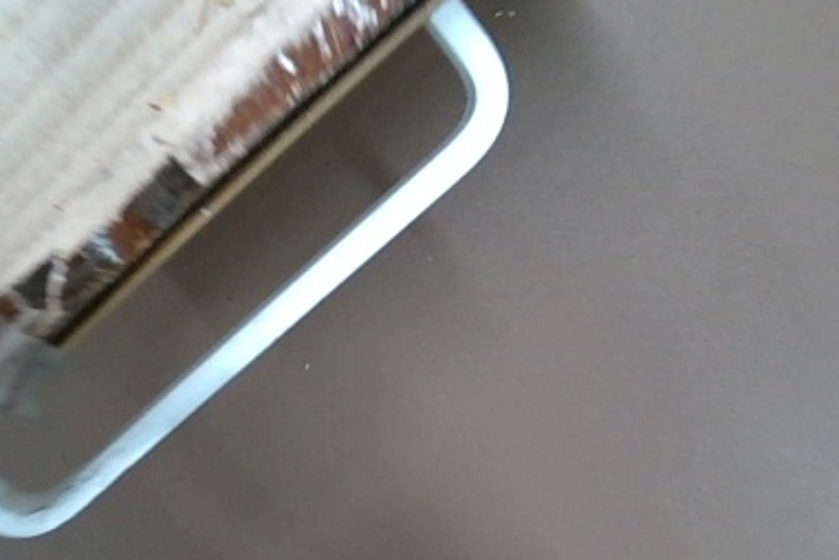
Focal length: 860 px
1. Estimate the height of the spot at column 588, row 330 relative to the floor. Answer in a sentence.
Relative to the floor, the height of the spot at column 588, row 330 is 0.000 m.
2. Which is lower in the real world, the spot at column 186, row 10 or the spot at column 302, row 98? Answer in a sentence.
Of the spot at column 186, row 10 and the spot at column 302, row 98, the spot at column 186, row 10 is lower.
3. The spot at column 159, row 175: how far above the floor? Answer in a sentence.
Measured up from the floor, the spot at column 159, row 175 is at 0.173 m.
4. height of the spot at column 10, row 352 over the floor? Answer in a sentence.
Measured up from the floor, the spot at column 10, row 352 is at 0.173 m.
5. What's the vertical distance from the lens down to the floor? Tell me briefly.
The lens's height over the floor is 0.334 m.
